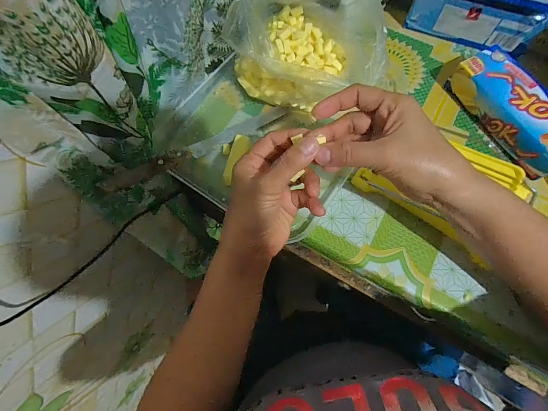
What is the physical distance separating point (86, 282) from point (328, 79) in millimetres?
407

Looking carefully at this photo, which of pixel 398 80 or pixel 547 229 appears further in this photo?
pixel 398 80

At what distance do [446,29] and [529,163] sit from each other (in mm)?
237

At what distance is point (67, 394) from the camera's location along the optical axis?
500 millimetres

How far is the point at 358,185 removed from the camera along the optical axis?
370mm

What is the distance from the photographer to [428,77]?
417 millimetres

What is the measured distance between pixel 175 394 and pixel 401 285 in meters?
0.256

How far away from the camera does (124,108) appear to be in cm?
24.6

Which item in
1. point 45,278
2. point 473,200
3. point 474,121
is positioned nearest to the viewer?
point 473,200

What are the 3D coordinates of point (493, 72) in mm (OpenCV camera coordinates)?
(290, -176, 366)

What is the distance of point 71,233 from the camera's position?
350 millimetres

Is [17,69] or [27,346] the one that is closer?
[17,69]

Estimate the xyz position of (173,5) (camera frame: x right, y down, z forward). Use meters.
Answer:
(-0.088, -0.177, 0.262)

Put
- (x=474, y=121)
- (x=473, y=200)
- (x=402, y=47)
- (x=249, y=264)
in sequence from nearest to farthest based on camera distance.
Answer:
(x=473, y=200), (x=249, y=264), (x=474, y=121), (x=402, y=47)

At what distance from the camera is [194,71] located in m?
0.355

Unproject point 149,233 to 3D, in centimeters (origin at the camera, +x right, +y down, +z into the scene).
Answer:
(-18.3, 4.1, 45.0)

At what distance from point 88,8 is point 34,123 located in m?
0.104

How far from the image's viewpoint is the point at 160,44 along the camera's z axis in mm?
297

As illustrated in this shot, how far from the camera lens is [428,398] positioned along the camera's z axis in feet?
0.755

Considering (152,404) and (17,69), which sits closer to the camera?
(17,69)

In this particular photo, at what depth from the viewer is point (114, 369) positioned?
609 mm

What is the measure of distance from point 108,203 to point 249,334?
0.753ft

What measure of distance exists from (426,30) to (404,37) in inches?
1.30
